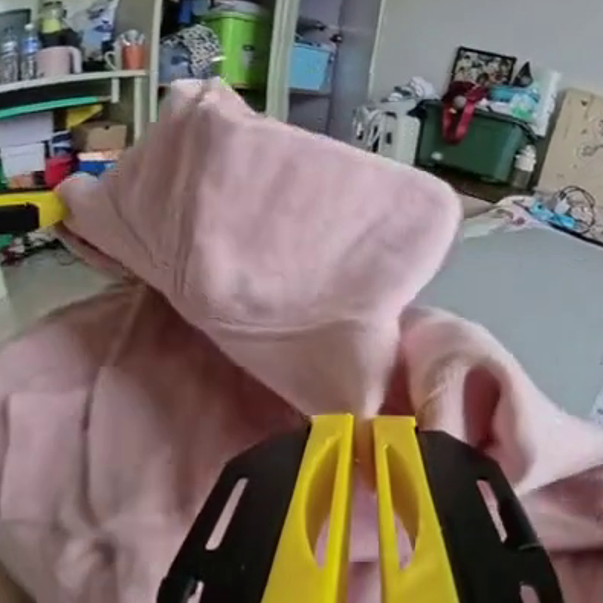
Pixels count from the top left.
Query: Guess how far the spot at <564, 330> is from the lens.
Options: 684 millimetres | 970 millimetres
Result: 684 millimetres
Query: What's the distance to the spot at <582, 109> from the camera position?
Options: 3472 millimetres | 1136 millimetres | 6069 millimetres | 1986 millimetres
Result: 1986 millimetres
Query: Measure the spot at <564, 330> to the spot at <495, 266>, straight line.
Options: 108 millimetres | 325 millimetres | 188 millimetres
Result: 325 millimetres
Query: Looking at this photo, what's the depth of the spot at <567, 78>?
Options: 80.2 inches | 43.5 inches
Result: 80.2 inches
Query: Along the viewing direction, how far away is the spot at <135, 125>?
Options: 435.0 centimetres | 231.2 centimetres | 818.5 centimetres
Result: 231.2 centimetres
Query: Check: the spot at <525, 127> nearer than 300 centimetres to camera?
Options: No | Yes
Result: Yes
